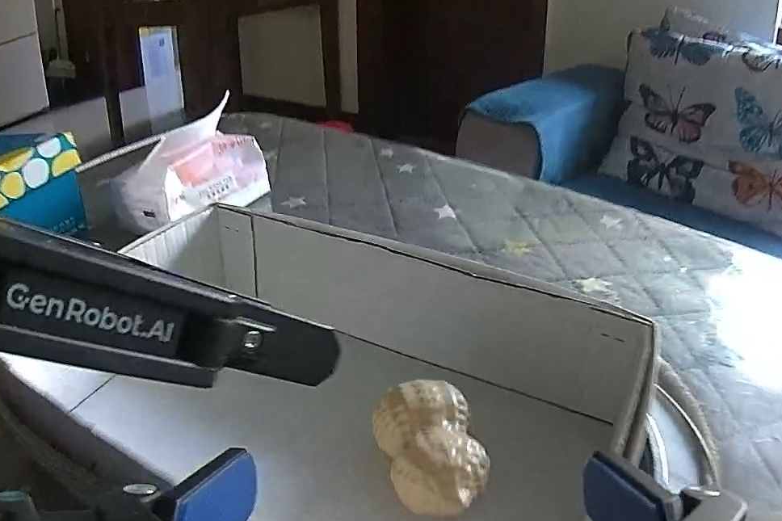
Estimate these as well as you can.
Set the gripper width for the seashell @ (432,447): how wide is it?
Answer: 3.7 centimetres.
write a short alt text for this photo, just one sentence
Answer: a gripper reaching over an open cardboard box with a bumpy, shell-like object inside.
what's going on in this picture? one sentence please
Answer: a black robot gripper is over an open box with a bumpy tan shell-like object in it, on a table with a quilted star-patterned cover, with a sofa in the background.
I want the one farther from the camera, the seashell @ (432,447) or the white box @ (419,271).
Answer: The white box.
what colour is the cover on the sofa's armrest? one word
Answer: blue
